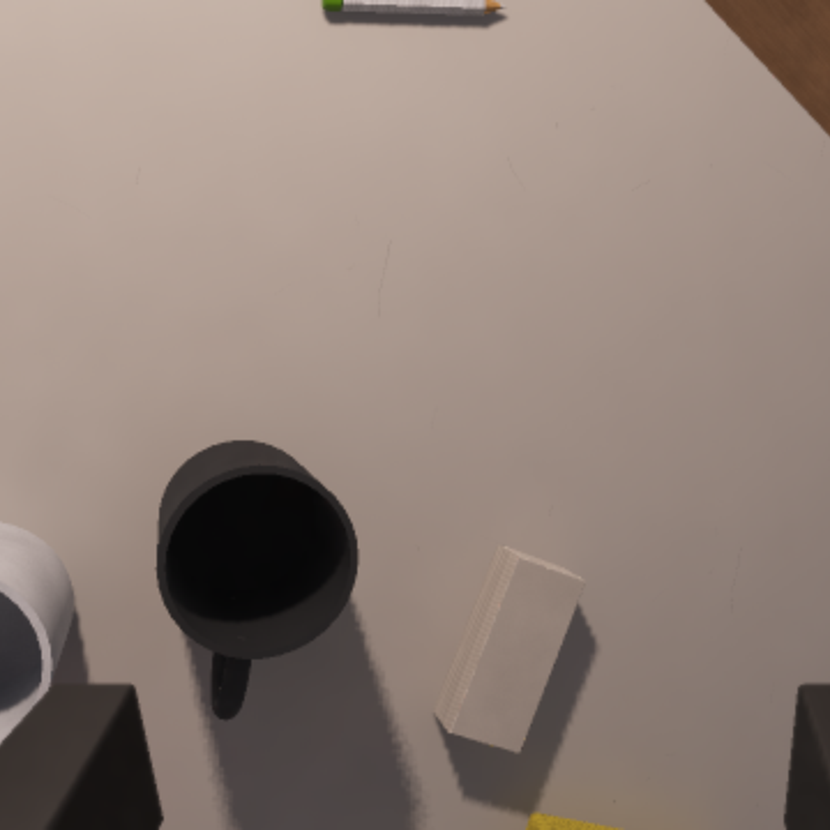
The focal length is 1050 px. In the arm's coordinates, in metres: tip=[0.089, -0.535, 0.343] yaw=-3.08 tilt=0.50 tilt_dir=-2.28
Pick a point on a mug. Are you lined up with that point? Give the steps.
Mug: pixel (252, 559)
Where the gripper would land: (232, 432)
Gap right in the picture: about 0.007 m
Gap up in the picture: about -0.059 m
Picture right, in the arm's axes = (cos(yaw), sin(yaw)) = (cos(-3.08), sin(-3.08)) = (-0.998, -0.062)
Picture up, in the arm's axes = (-sin(yaw), cos(yaw)) = (0.062, -0.998)
Move = gap right * picture right + gap up * picture up = 0.007 * (-0.998, -0.062) + (-0.059) * (0.062, -0.998) = (-0.011, 0.058) m
Target = tip + move = (0.089, -0.535) + (-0.011, 0.058) = (0.078, -0.477) m
Length of the move = sqrt((-0.011)^2 + 0.058^2) = 0.059 m
Lined up (within 0.02 m)? 0.059 >= 0.02, so no
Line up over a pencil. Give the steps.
Pencil: pixel (416, 5)
Where the gripper would land: (232, 432)
Gap right in the picture: about 0.087 m
Gap up in the picture: about 0.198 m
Picture right, in the arm's axes = (cos(yaw), sin(yaw)) = (cos(-3.08), sin(-3.08)) = (-0.998, -0.062)
Picture up, in the arm's axes = (-sin(yaw), cos(yaw)) = (0.062, -0.998)
Move = gap right * picture right + gap up * picture up = 0.087 * (-0.998, -0.062) + 0.198 * (0.062, -0.998) = (-0.075, -0.203) m
Target = tip + move = (0.089, -0.535) + (-0.075, -0.203) = (0.014, -0.738) m
Length of the move = sqrt((-0.075)^2 + (-0.203)^2) = 0.216 m
Lined up to begin with (within 0.02 m)? 0.216 >= 0.02, so no
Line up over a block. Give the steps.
Block: pixel (508, 649)
Where the gripper would land: (232, 432)
Gap right in the picture: about 0.122 m
Gap up in the picture: about -0.105 m
Picture right, in the arm's axes = (cos(yaw), sin(yaw)) = (cos(-3.08), sin(-3.08)) = (-0.998, -0.062)
Picture up, in the arm's axes = (-sin(yaw), cos(yaw)) = (0.062, -0.998)
Move = gap right * picture right + gap up * picture up = 0.122 * (-0.998, -0.062) + (-0.105) * (0.062, -0.998) = (-0.128, 0.097) m
Target = tip + move = (0.089, -0.535) + (-0.128, 0.097) = (-0.039, -0.438) m
Length of the move = sqrt((-0.128)^2 + 0.097^2) = 0.161 m
Lined up to begin with (within 0.02 m)? 0.161 >= 0.02, so no
